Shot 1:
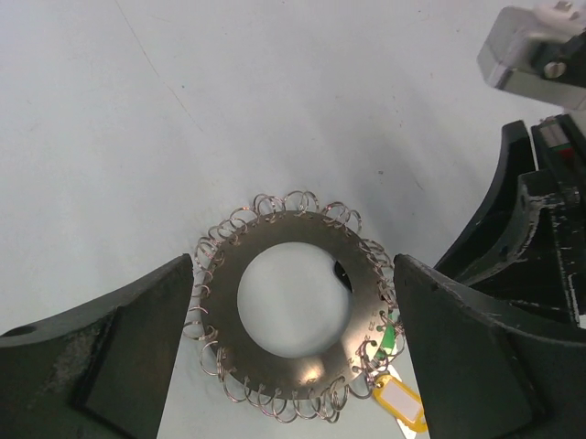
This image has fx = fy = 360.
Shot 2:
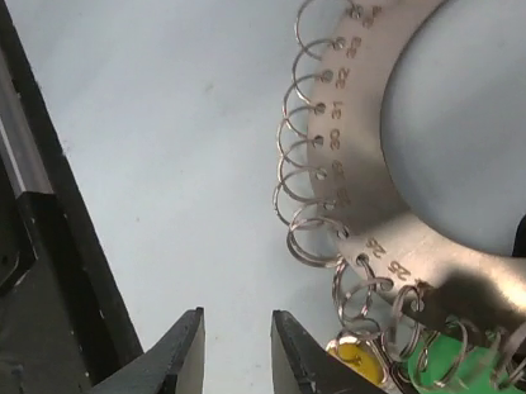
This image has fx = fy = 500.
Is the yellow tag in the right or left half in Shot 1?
Right

